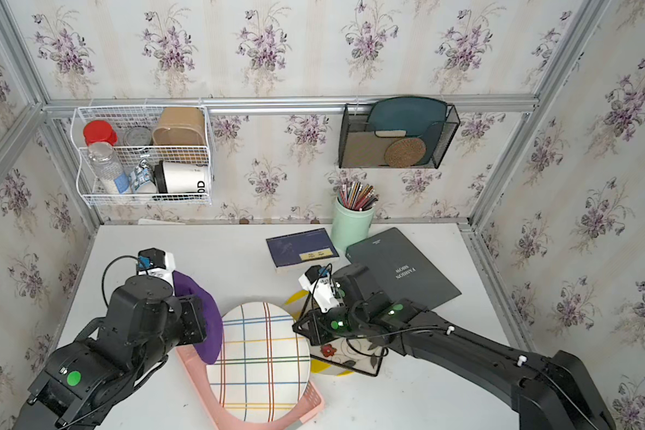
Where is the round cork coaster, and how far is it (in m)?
(402, 152), 0.996 m
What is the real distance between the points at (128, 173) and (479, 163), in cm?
94.1
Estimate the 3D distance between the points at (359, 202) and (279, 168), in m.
0.247
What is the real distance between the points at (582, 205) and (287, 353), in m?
0.715
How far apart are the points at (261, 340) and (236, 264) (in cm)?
33.0
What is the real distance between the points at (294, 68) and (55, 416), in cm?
84.4
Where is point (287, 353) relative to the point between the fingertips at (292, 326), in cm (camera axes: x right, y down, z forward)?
-1.0, 5.8, 0.7
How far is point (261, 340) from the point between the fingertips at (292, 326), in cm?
7.9
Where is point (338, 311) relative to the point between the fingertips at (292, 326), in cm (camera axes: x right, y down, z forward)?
8.0, -4.5, -9.9
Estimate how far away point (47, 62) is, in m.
0.896
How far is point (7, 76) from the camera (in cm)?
86.2
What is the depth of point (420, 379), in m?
0.906
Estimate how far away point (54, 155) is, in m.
1.039
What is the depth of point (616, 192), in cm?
79.1
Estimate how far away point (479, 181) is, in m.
1.173
